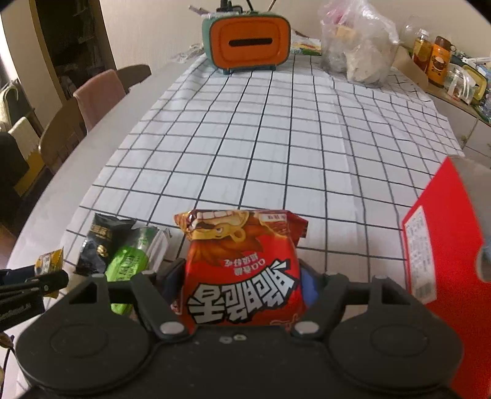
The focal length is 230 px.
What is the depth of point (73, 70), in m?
2.070
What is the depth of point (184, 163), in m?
0.293
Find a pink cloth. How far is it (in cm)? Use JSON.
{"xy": [103, 90], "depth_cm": 50.5}
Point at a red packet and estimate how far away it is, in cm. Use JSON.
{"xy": [242, 269], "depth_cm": 11.6}
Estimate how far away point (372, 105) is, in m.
0.388
